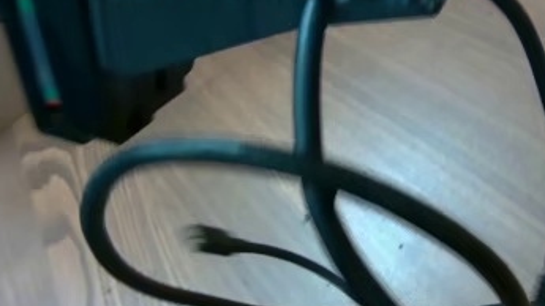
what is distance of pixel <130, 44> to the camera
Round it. Somewhere near 0.13 m.
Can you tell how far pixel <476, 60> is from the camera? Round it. It's about 0.54 m away.
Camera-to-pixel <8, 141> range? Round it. About 0.87 m from the camera.
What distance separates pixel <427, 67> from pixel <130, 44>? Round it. Somewhere around 0.49 m.
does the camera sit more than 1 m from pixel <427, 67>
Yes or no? No
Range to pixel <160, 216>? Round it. It's about 0.60 m away.
